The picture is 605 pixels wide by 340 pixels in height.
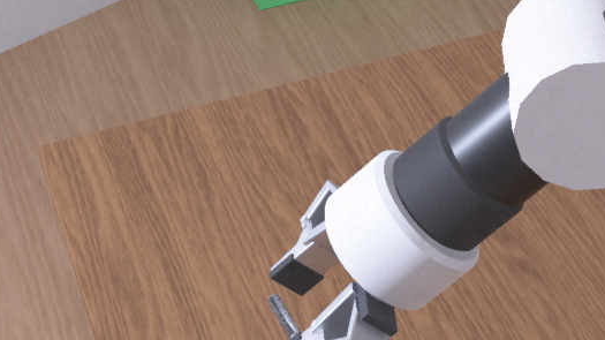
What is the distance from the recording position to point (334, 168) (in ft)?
5.641

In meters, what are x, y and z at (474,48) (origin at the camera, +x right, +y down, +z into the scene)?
(0.185, -0.130, 1.871)

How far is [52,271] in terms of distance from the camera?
2.871m

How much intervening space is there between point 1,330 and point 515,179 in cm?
197.3

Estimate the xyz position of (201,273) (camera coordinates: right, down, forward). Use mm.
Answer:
(-93, 96, 1608)

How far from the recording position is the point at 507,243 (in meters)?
1.594

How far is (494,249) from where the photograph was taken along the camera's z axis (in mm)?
1589

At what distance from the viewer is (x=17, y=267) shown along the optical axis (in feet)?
9.476

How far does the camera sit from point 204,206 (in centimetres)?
169.2

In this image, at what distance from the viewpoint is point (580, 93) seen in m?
0.847

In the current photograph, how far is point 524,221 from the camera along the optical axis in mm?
1618

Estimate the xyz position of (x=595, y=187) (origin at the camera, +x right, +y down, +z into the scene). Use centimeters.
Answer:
(14.8, 0.9, 87.9)

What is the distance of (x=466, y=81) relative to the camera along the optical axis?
71.70 inches
